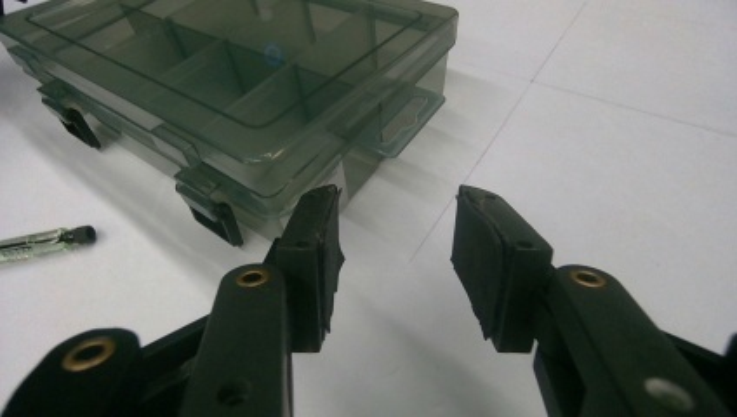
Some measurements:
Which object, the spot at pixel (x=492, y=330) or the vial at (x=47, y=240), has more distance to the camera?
The vial at (x=47, y=240)
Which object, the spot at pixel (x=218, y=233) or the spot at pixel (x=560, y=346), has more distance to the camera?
The spot at pixel (x=218, y=233)
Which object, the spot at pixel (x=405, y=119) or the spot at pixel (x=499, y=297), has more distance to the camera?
The spot at pixel (x=405, y=119)
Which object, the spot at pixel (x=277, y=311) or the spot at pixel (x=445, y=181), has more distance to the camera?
The spot at pixel (x=445, y=181)
